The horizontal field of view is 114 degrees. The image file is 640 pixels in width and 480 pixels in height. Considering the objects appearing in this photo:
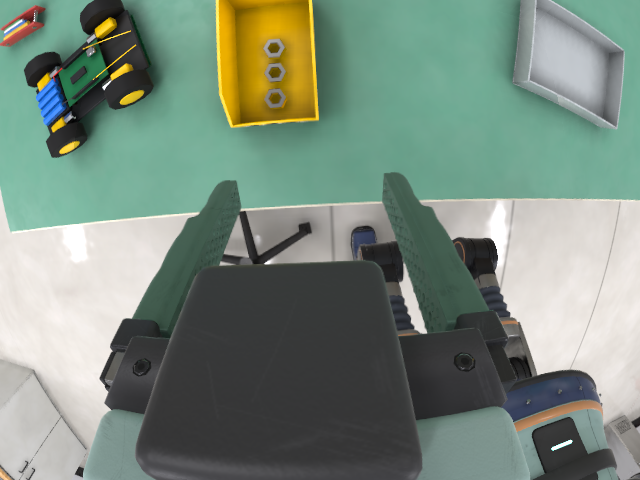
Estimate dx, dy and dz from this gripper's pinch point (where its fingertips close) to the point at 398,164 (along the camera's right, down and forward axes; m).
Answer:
(0.105, -0.070, 0.228)

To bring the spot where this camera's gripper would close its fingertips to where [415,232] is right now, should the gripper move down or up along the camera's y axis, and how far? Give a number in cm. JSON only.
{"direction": "down", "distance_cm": 2.4}

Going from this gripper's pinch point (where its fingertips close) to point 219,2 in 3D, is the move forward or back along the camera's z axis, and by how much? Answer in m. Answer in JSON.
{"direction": "forward", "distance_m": 0.096}

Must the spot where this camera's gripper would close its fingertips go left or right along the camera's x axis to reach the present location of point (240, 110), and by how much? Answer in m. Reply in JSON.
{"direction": "left", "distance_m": 0.093}

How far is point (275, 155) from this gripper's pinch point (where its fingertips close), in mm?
243

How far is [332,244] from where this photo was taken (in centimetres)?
128.7

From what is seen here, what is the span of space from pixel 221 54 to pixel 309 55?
0.11m

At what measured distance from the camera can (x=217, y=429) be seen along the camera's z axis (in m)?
0.03

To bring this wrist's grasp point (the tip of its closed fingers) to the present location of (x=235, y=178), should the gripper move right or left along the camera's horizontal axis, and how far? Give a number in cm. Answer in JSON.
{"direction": "left", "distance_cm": 10.4}

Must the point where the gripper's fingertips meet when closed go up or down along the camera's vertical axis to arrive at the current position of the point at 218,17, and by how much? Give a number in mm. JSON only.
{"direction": "up", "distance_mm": 204}

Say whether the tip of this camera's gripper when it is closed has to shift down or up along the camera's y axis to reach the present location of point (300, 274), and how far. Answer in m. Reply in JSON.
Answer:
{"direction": "down", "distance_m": 0.032}

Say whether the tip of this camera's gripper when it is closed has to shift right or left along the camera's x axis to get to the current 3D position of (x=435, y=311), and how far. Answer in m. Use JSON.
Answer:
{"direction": "right", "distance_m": 0.038}

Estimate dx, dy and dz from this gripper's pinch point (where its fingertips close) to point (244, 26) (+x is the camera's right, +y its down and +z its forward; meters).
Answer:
(-0.089, -0.238, 0.164)

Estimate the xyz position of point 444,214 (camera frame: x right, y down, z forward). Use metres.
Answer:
(0.508, -0.104, 1.243)

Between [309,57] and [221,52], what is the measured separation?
0.11 metres

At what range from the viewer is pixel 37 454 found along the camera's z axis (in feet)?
4.50

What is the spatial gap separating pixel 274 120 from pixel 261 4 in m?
0.16

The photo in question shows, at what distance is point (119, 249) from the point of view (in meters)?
1.30

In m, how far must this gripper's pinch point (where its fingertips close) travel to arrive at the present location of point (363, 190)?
0.25

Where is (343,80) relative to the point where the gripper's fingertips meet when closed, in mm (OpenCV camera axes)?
(34, -168, 192)
